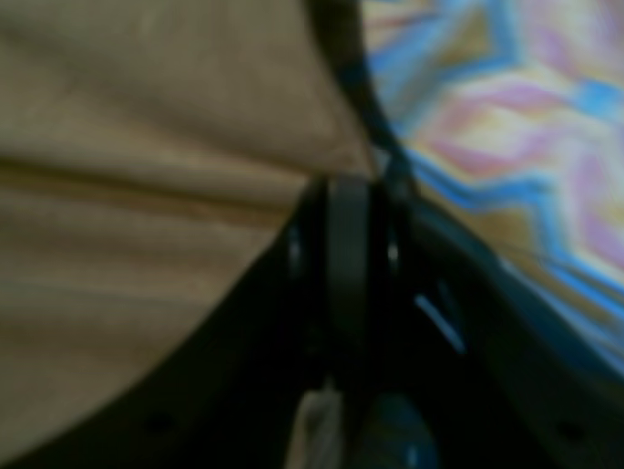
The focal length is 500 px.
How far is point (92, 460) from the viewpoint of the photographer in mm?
54

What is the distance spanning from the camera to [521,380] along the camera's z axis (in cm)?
6.2

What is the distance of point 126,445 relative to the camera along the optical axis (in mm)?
56

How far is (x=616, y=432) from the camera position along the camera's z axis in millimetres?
52

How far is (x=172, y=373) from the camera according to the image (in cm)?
6.8
